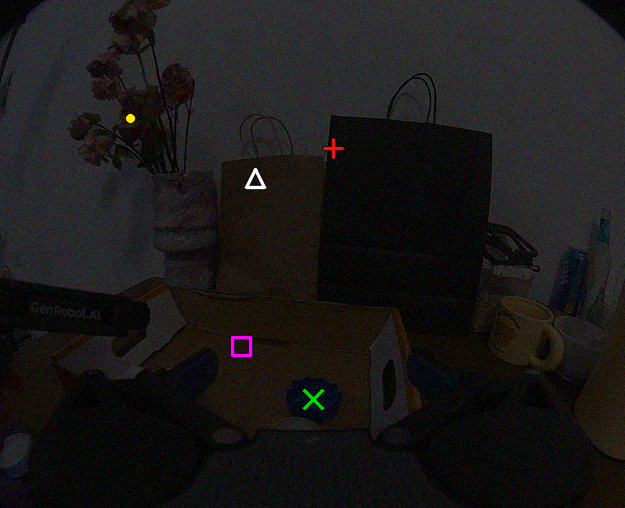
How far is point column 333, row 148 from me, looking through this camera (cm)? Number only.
39.7
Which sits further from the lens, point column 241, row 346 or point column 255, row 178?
point column 255, row 178
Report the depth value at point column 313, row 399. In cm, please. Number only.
26.5
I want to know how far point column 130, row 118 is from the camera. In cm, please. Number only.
33.5
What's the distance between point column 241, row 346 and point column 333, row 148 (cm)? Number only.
31.2
